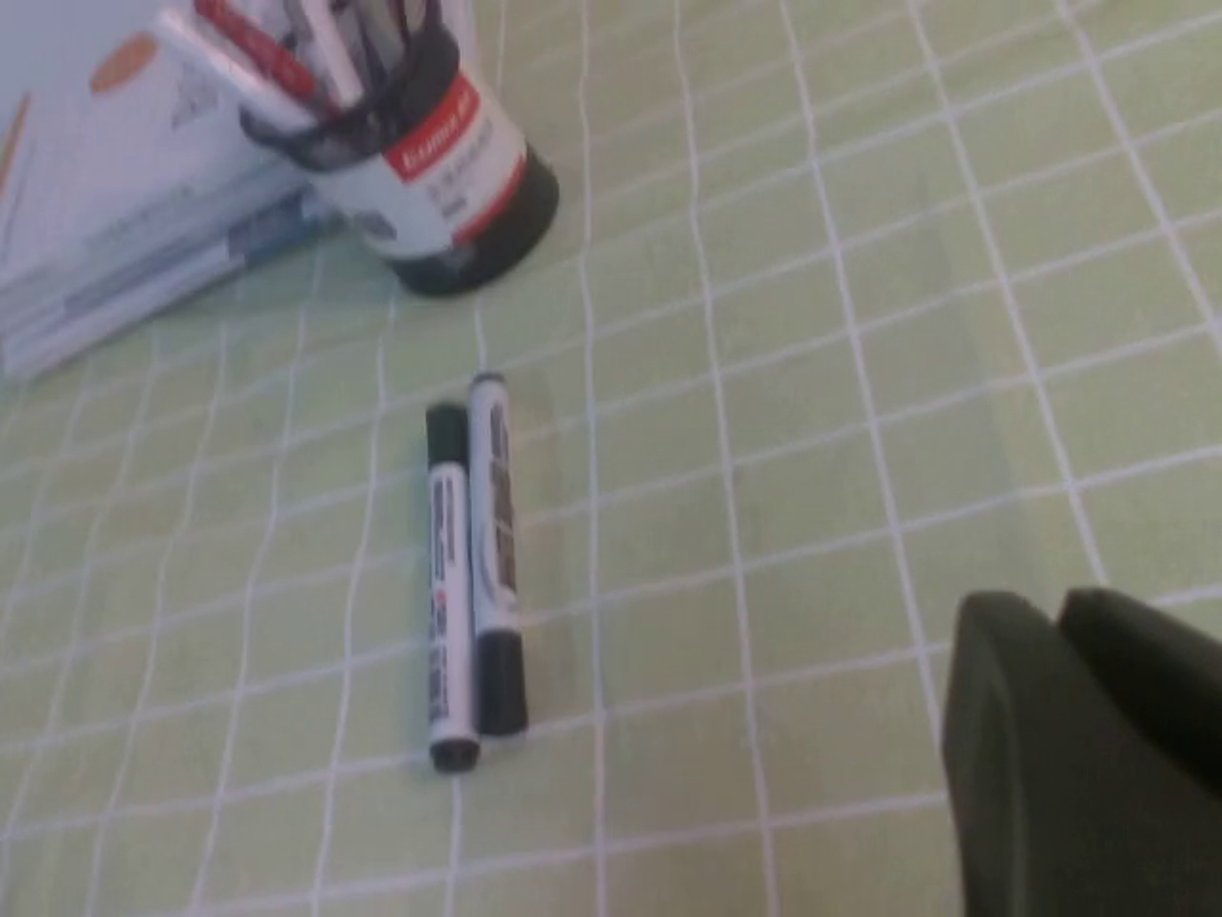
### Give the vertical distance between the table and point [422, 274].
1.5 centimeters

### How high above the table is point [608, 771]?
0.0 centimeters

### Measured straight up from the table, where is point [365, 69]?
9.7 centimeters

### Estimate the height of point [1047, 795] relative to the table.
19.5 centimeters

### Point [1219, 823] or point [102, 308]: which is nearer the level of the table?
point [102, 308]

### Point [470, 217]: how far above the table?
3.0 centimeters

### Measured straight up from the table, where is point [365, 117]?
8.8 centimeters

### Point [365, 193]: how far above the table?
6.2 centimeters

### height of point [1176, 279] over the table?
0.0 centimeters

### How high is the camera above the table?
28.2 centimeters

